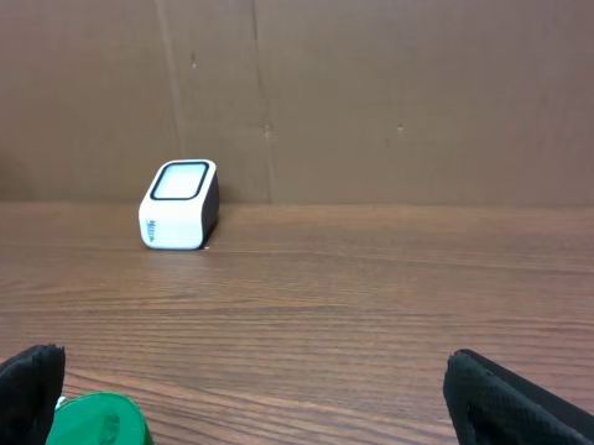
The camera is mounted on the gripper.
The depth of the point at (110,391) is 31.6 cm.
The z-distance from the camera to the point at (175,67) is 57.9 cm.
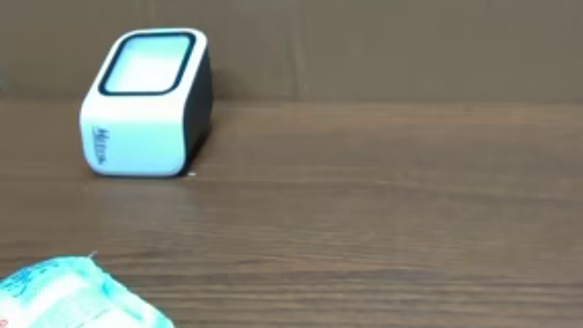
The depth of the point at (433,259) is 41.4 cm.
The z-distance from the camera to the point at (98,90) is 53.8 cm.
